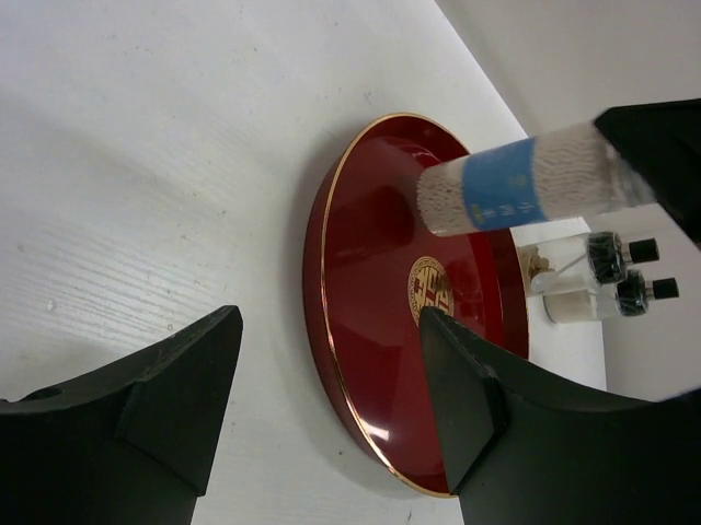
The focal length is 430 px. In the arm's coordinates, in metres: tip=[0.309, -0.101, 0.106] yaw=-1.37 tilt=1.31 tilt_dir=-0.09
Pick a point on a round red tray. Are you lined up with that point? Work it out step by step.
Round red tray: at (376, 267)
Going straight down, the gripper lands at: (193, 340)
Offset right in the image ~ 0.134 m
Offset up in the image ~ 0.067 m
Image right, in the arm's axes = (cos(yaw), sin(yaw)) = (cos(-1.37), sin(-1.37)) = (0.199, -0.980)
Image up, in the arm's axes = (-sin(yaw), cos(yaw)) = (0.980, 0.199)
Move = offset right * image right + offset up * image up = 0.134 * (0.199, -0.980) + 0.067 * (0.980, 0.199) = (0.092, -0.118) m
New position = tip + move = (0.309, -0.101) + (0.092, -0.118) = (0.401, -0.219) m
Length of the move = sqrt(0.092**2 + (-0.118)**2) = 0.150 m
Lined up (within 0.02 m)? 0.150 >= 0.02, so no
